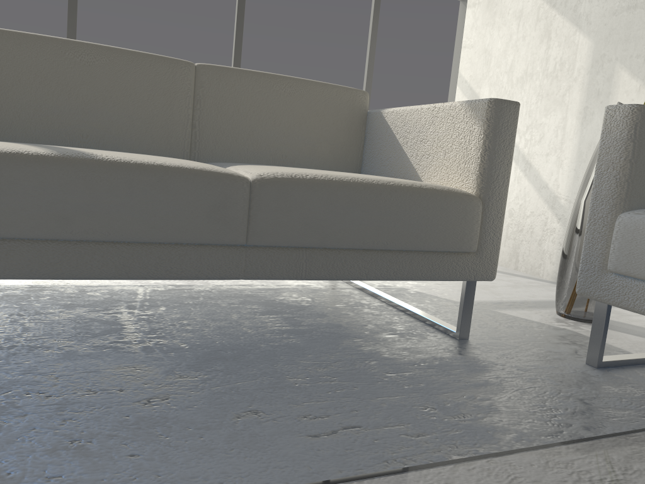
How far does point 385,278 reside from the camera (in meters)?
1.25

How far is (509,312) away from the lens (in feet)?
5.69

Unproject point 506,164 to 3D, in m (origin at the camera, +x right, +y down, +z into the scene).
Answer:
(0.44, -0.19, 1.34)

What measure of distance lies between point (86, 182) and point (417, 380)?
0.71m

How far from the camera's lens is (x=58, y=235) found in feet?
3.11

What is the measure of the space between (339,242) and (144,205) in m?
0.40

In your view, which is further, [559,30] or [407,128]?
[559,30]

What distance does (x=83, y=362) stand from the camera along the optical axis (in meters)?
1.01

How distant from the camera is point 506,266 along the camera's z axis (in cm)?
267

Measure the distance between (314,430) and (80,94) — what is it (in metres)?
1.11

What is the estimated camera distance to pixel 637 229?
1160 millimetres

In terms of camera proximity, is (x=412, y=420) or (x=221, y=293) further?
(x=221, y=293)

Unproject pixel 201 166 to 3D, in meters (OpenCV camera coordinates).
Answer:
(-0.23, -0.15, 1.07)

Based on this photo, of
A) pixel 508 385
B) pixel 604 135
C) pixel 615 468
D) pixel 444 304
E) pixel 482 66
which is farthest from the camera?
pixel 482 66

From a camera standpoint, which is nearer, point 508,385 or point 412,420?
point 412,420

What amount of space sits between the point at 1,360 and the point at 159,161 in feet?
1.47

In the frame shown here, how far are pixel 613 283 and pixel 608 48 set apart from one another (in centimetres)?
139

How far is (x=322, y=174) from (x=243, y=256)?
24 cm

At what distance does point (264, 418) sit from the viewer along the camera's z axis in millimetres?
861

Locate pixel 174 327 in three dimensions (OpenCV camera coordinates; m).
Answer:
(-0.34, 0.19, 1.27)

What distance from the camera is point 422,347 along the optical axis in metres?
1.30

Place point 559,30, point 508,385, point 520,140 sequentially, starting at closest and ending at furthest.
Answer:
point 508,385 < point 559,30 < point 520,140

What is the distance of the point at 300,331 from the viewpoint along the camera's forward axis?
4.37 ft
